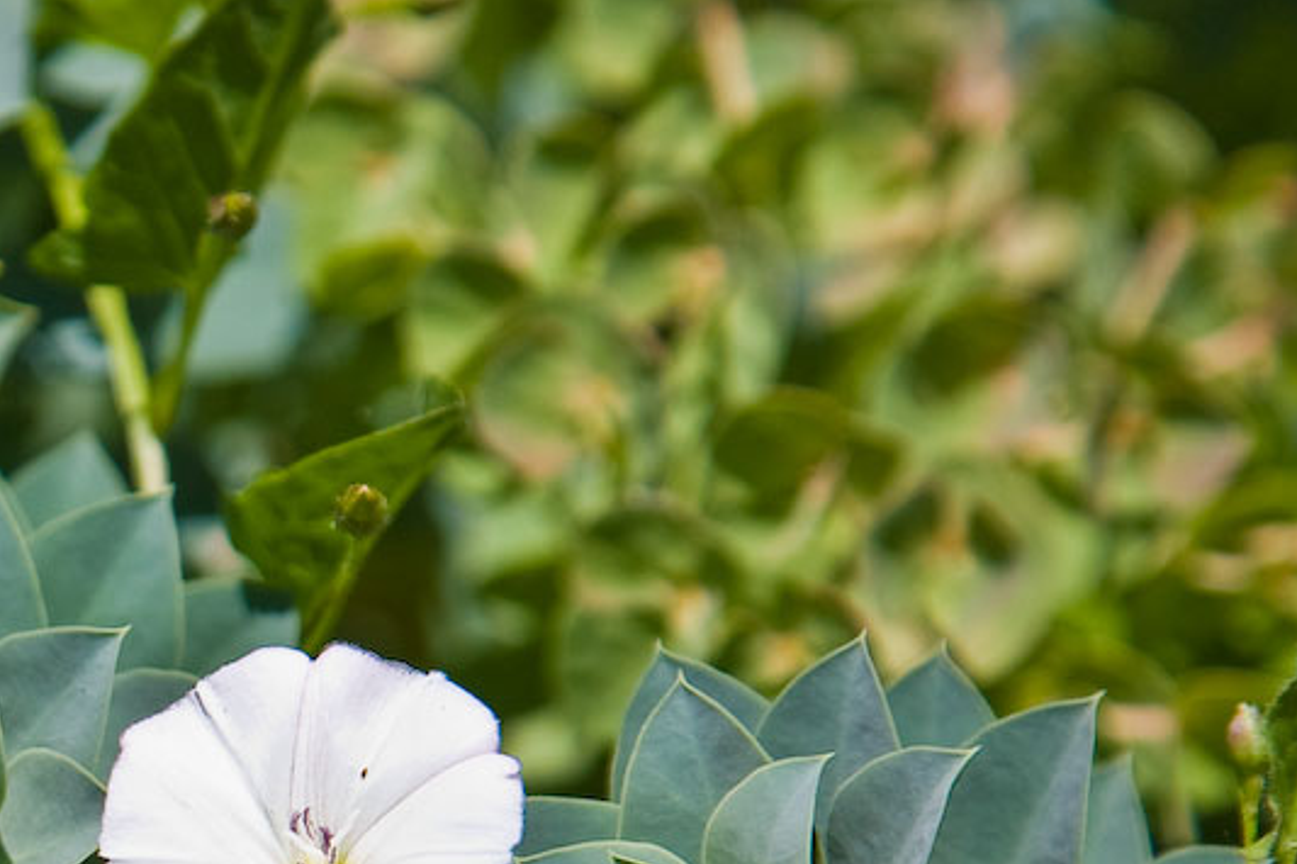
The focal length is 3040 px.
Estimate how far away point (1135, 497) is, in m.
0.253
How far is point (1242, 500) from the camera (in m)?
0.247
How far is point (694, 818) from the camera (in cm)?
18.7
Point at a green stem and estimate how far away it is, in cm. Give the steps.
Position in the image: (103, 307)
Edges: (35, 103), (161, 487)
Size in the image = √((161 − 35)² + (487 − 103)²) = 404 px
Physical size ≈ 3.0 cm
Distance from the camera = focal length × physical size / size in the image = 3040 × 3.0 / 404 = 22.6 cm
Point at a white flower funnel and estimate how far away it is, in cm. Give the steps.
Position in the image: (310, 804)
Edges: (100, 828), (519, 780)
Size in the image = √((519 − 100)² + (828 − 780)²) = 422 px
Physical size ≈ 2.5 cm
Distance from the camera = focal length × physical size / size in the image = 3040 × 2.5 / 422 = 18.0 cm
